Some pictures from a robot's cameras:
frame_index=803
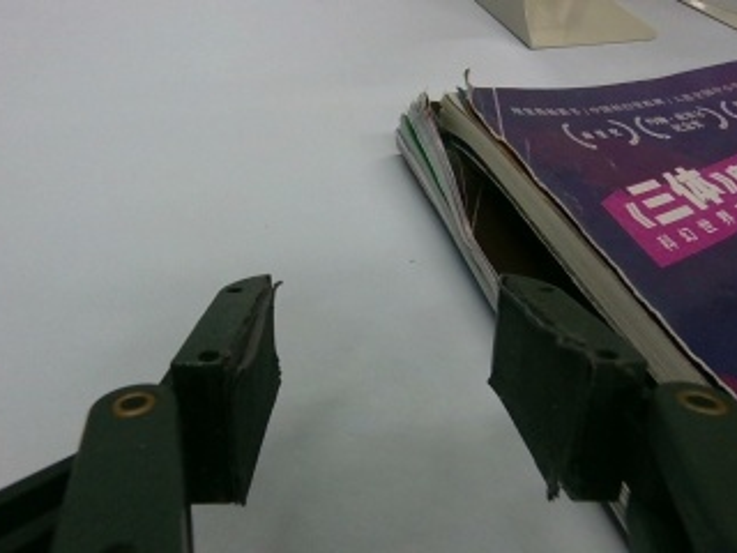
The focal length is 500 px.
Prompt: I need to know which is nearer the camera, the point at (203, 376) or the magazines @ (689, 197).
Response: point at (203, 376)

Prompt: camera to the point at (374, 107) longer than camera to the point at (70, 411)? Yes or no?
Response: Yes

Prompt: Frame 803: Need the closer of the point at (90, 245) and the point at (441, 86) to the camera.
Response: point at (90, 245)

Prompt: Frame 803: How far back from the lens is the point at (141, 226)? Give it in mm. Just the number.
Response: 160

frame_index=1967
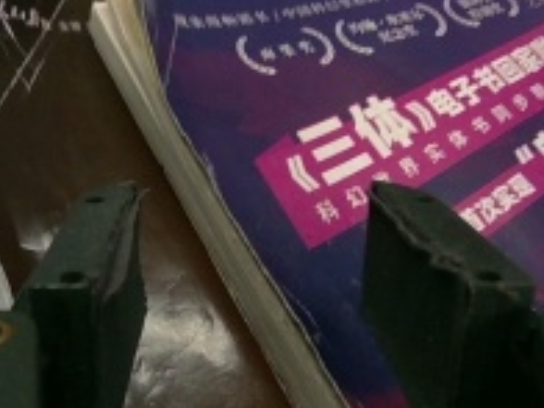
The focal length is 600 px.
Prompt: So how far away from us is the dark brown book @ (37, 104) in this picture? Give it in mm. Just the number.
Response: 136

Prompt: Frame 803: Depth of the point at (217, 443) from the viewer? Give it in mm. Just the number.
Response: 69

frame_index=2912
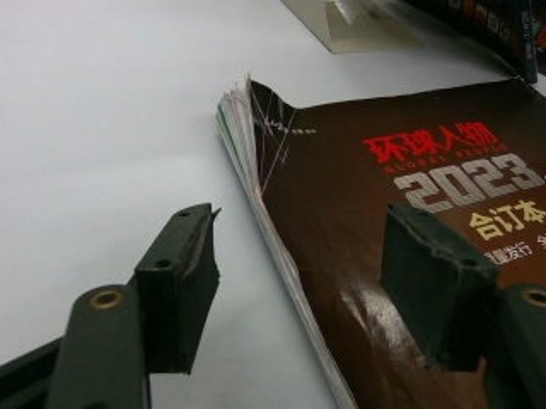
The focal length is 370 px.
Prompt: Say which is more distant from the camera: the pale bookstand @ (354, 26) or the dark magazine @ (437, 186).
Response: pale bookstand

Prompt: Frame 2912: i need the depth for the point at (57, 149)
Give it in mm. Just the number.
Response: 164

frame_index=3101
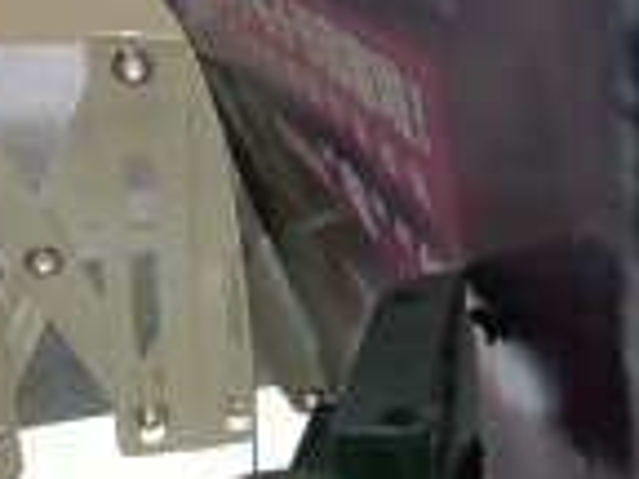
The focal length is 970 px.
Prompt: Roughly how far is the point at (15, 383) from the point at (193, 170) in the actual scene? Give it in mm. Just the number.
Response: 83

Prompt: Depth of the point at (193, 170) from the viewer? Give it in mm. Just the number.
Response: 262

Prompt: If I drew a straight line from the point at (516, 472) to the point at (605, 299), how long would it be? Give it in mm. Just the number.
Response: 47

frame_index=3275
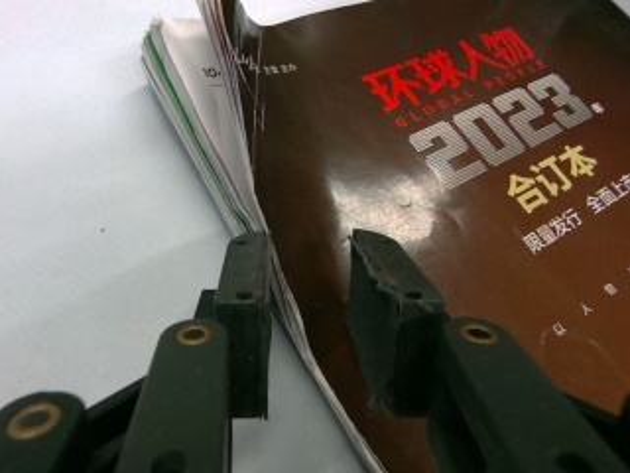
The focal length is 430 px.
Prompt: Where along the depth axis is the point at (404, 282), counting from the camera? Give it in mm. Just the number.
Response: 78

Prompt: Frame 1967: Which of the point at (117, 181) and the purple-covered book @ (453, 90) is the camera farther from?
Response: purple-covered book @ (453, 90)

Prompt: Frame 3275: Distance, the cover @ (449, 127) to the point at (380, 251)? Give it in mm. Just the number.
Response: 70

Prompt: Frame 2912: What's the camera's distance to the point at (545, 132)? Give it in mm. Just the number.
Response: 214

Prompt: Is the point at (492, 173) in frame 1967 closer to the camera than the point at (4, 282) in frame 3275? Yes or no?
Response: No

